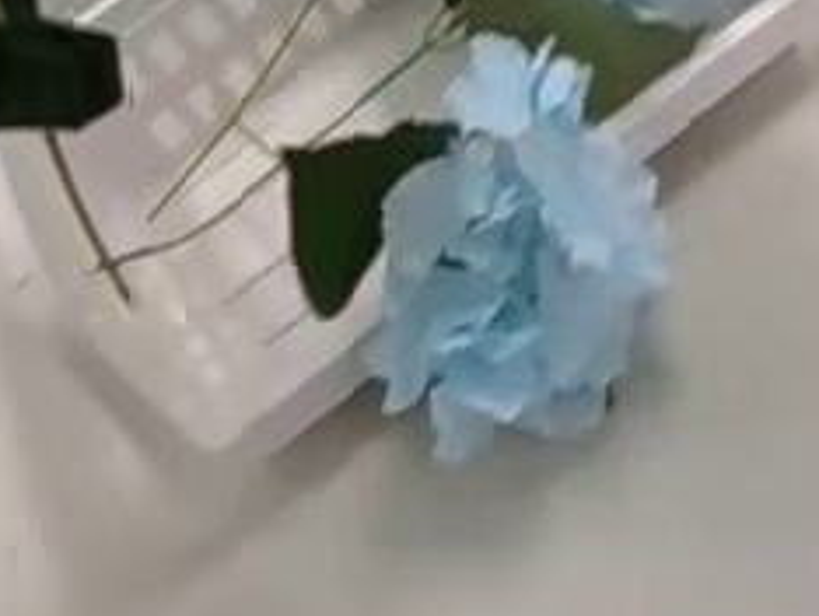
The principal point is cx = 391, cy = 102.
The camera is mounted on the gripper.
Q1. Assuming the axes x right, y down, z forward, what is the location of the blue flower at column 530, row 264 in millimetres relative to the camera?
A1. (50, 59, 502)

